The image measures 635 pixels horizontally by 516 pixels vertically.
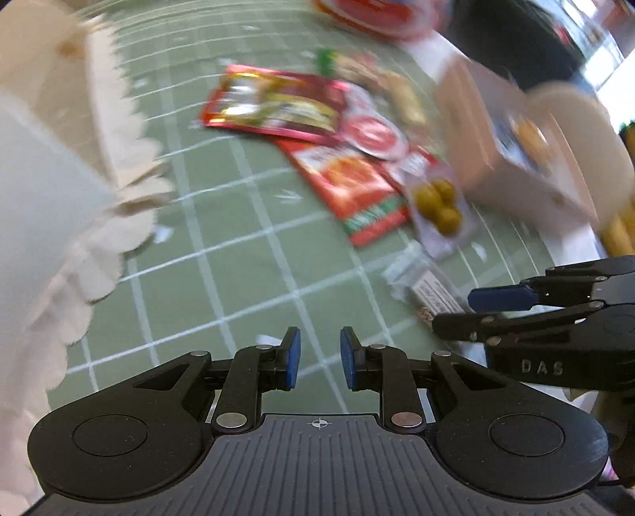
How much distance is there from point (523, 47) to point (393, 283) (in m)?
2.17

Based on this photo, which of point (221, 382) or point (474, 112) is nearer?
point (221, 382)

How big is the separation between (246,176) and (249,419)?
0.20 m

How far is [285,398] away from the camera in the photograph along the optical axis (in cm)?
17.2

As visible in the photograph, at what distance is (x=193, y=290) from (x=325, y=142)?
0.16m

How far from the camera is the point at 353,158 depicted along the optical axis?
240 millimetres

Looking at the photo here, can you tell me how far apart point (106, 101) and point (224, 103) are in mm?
131

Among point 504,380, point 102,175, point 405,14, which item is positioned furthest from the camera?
point 405,14

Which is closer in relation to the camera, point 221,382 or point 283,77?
point 221,382

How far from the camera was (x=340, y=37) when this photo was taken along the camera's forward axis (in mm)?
345

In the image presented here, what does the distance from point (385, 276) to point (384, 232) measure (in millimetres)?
37

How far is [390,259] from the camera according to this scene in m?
0.22

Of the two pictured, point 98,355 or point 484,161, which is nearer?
point 98,355

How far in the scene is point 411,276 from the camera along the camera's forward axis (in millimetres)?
223

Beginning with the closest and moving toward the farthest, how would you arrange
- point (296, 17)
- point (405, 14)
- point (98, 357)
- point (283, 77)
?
point (98, 357), point (283, 77), point (405, 14), point (296, 17)

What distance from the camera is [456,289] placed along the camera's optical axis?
9.07 inches

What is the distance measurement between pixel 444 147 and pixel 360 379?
11.33 inches

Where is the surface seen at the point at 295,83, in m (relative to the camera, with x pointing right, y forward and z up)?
(-0.022, 0.251, 0.174)

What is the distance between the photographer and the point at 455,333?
159 millimetres

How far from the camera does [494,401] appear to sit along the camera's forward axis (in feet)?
0.20

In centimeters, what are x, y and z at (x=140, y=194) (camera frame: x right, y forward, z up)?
(-13.3, 18.9, 5.0)

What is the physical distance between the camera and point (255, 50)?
290 mm

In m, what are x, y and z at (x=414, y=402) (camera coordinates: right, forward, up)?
(0.024, 0.066, -0.035)
